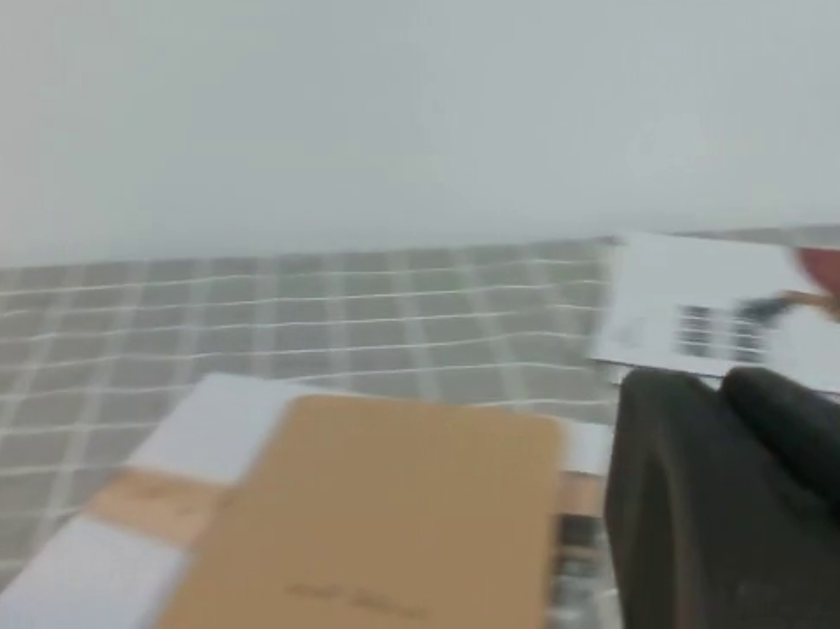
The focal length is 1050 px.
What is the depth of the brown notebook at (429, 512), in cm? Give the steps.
Physical span ~ 14.7 cm
Edges: (222, 512), (555, 512)
Span in pixels = 555 - 222 = 333 px
Depth = focal length * physical span / span in pixels = 1050 * 14.7 / 333 = 46.4 cm
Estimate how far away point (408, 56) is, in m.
0.74
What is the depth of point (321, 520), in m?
0.46
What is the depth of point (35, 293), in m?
0.76
